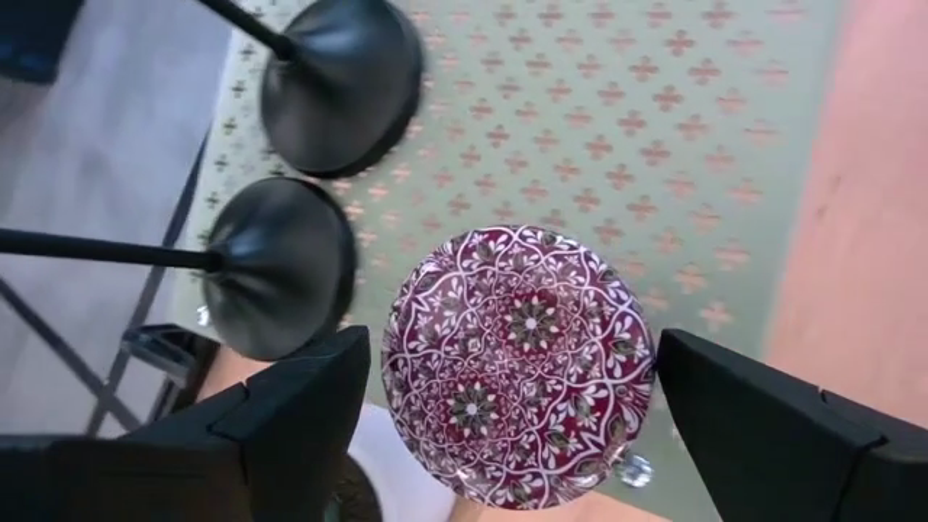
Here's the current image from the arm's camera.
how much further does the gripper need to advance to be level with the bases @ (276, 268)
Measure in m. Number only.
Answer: 0.046
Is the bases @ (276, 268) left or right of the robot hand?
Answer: left
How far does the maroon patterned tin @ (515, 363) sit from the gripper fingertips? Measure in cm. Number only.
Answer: 0.4
